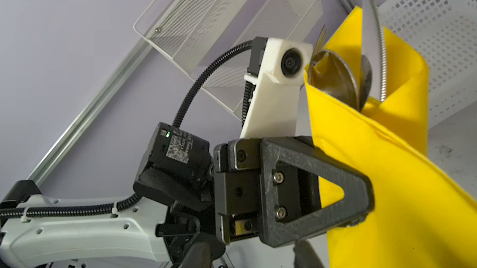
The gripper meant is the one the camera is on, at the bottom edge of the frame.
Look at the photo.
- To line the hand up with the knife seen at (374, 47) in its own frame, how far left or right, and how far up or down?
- 7.0 cm to the right / 4.3 cm up.
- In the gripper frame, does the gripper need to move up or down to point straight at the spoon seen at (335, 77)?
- Up.
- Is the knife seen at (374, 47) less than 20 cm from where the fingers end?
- Yes.
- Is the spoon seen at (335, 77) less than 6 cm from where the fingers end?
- No.
